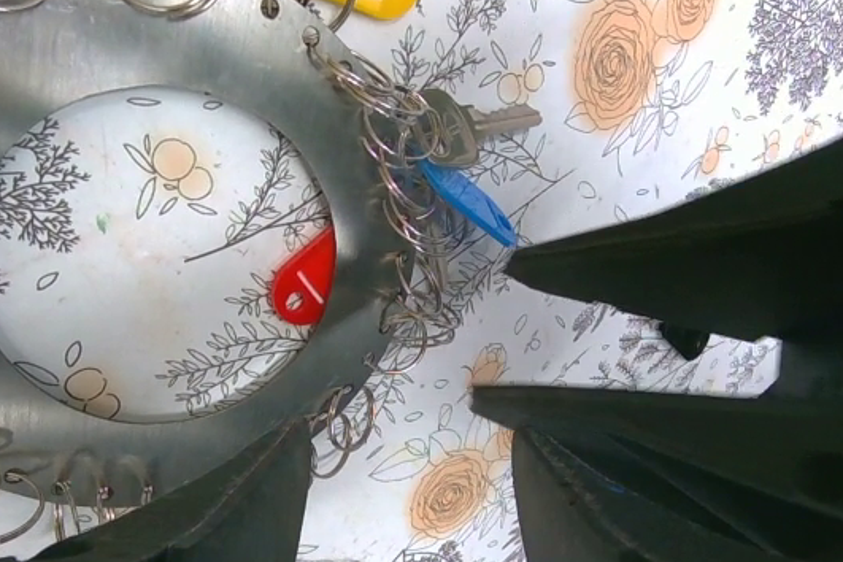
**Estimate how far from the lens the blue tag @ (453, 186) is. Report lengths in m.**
In camera coordinates, the blue tag @ (453, 186) has a depth of 0.179 m.

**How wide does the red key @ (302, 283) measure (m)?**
The true width of the red key @ (302, 283) is 0.015 m.

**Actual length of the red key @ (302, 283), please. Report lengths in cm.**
A ruler laid along the red key @ (302, 283) would read about 2.6 cm.

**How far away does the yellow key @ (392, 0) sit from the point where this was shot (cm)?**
From the lens, the yellow key @ (392, 0) is about 16.2 cm away.

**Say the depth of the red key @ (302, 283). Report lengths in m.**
The estimated depth of the red key @ (302, 283) from the camera is 0.179 m.

